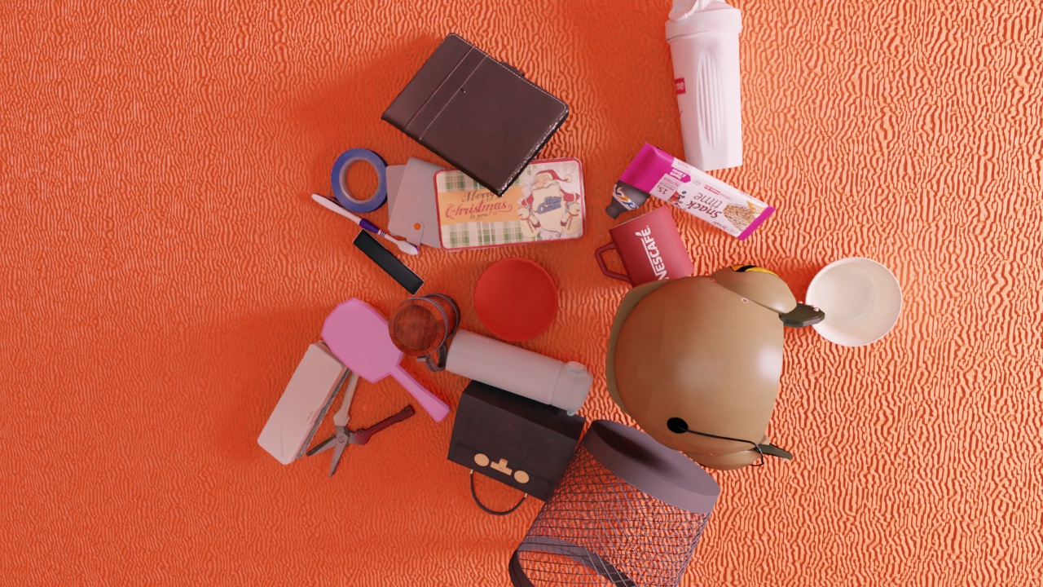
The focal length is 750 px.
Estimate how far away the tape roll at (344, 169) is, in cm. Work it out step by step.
Opposite edges: (359, 148), (359, 213)
Real size across the line of sight: about 9.6 cm
Size in pixels = 213 - 148 = 65 px
Depth = focal length * real size / size in pixels = 750 * 9.6 / 65 = 110.8 cm
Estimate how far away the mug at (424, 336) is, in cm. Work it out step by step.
Opposite edges: (433, 293), (433, 371)
Real size across the line of sight: about 11.2 cm
Size in pixels = 371 - 293 = 78 px
Depth = focal length * real size / size in pixels = 750 * 11.2 / 78 = 107.7 cm
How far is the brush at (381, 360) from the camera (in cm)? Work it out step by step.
Opposite edges: (332, 310), (442, 421)
Real size across the line of sight: about 23.2 cm
Size in pixels = sqrt((442 - 332)^2 + (421 - 310)^2) = 156 px
Depth = focal length * real size / size in pixels = 750 * 23.2 / 156 = 111.5 cm
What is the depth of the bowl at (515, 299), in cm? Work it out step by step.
Opposite edges: (473, 297), (559, 297)
Real size across the line of sight: about 12.3 cm
Size in pixels = 559 - 473 = 86 px
Depth = focal length * real size / size in pixels = 750 * 12.3 / 86 = 107.3 cm
